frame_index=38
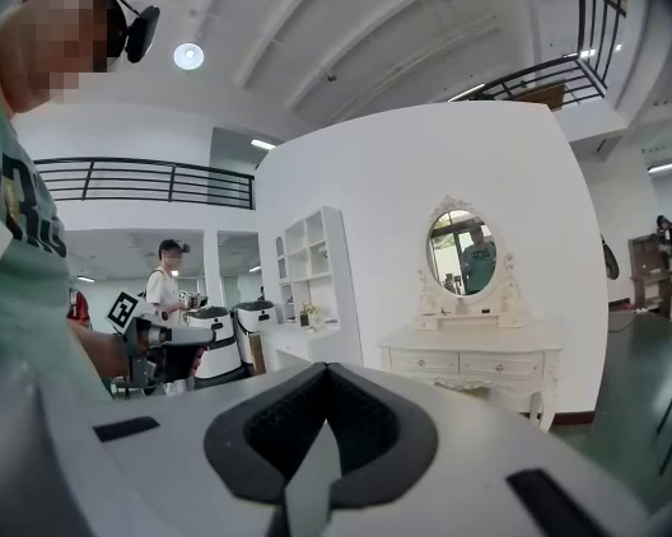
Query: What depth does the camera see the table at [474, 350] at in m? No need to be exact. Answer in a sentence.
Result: Its depth is about 0.8 m.
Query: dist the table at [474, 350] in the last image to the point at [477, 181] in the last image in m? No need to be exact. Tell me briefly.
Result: roughly 1.0 m
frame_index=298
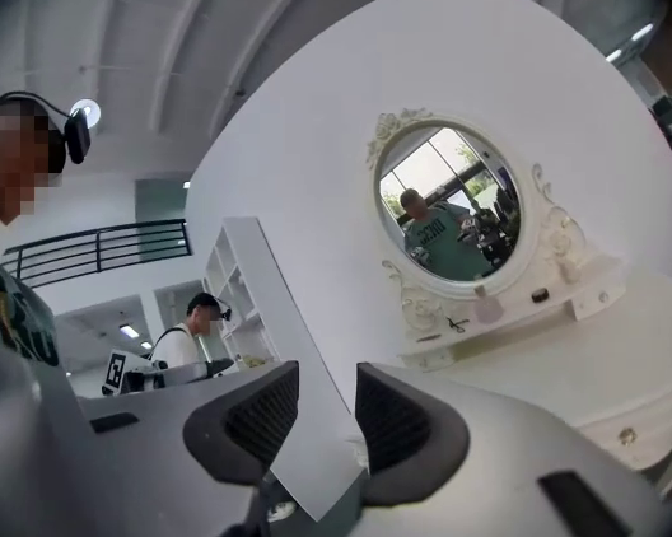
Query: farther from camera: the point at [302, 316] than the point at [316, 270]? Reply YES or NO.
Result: YES
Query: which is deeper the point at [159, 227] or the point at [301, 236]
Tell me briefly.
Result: Probably the point at [159, 227].
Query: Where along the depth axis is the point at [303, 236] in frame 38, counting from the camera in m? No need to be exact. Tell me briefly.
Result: About 2.2 m.
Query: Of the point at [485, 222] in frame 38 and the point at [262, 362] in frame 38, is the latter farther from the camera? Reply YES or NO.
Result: YES
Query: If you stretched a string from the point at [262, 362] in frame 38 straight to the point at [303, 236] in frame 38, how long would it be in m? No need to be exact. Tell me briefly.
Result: Roughly 1.6 m.
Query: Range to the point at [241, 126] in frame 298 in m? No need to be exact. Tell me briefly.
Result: Maybe 1.3 m.
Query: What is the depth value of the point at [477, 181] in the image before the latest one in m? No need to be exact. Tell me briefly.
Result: Estimated at 1.0 m.
